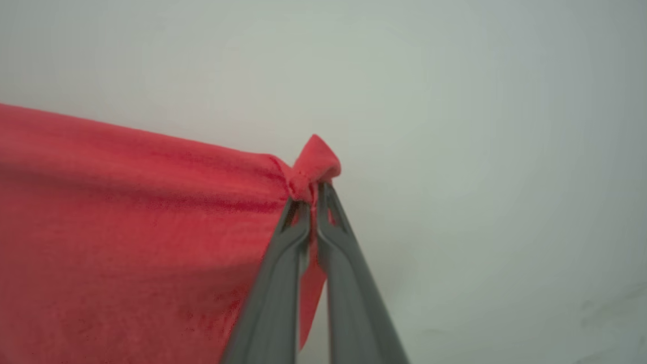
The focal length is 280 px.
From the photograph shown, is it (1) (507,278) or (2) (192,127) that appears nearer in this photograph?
(2) (192,127)

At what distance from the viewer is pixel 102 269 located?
0.613ft

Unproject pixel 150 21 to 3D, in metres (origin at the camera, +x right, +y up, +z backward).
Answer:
(-0.105, 0.098, -0.156)

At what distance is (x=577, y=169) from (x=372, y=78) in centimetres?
18.8

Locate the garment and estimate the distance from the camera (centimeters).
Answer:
[120,229], 18.2 centimeters

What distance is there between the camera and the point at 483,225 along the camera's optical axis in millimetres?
238

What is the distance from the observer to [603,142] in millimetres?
217

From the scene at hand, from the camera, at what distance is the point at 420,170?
8.36 inches

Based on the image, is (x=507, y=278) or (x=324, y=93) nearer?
(x=324, y=93)

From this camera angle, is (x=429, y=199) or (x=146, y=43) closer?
(x=146, y=43)

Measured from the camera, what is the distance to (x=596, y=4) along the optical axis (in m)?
0.176

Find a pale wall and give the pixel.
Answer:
(459,88)

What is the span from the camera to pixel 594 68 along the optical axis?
0.631 ft

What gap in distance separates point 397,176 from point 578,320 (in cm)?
28.9

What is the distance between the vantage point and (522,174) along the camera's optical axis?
0.726ft

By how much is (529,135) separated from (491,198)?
5.5cm

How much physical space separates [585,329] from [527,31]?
1.113 ft

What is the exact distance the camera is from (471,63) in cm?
18.3

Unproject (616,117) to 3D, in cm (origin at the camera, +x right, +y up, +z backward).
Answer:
(22.5, 4.9, -20.9)
